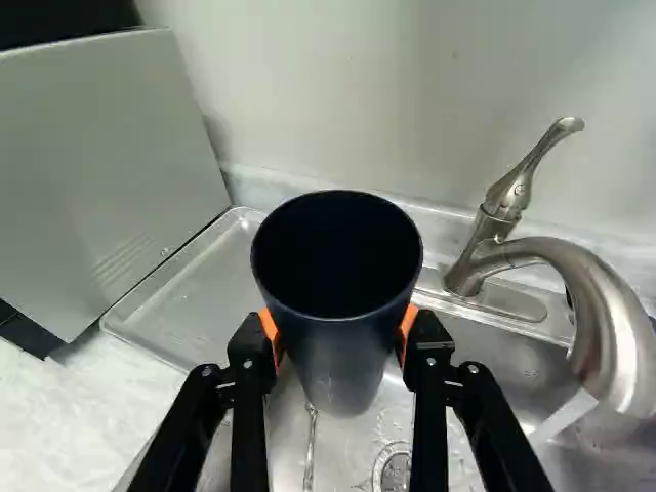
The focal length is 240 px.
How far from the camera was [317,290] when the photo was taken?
177 mm

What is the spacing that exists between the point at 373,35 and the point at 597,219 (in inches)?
16.72

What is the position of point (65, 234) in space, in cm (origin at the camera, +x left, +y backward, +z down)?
(31.8, -27.6, -2.6)

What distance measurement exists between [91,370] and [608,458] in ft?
2.303

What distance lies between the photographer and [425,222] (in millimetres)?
440

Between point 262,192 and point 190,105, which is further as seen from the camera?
point 262,192

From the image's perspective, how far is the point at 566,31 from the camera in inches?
9.90

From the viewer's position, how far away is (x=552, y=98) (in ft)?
0.965

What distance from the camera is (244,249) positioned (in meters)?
0.486

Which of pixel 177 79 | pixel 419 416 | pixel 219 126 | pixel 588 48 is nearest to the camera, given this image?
pixel 419 416

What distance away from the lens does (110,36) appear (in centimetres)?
26.3

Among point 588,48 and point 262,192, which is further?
point 262,192

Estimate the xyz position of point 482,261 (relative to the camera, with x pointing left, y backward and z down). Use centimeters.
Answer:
(-18.6, -31.4, 0.7)

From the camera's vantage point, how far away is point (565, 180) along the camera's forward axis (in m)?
0.347

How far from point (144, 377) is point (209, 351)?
8.1cm

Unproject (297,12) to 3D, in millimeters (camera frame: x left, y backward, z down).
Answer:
(55, -323, -331)

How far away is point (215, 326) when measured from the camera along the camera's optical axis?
36.2cm

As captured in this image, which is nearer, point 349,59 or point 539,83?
point 539,83

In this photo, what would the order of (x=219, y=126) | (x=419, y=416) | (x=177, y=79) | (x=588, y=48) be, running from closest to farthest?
(x=419, y=416), (x=588, y=48), (x=177, y=79), (x=219, y=126)

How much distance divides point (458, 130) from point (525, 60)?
99 mm

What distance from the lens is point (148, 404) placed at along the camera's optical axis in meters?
0.287

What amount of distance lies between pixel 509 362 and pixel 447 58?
0.439m
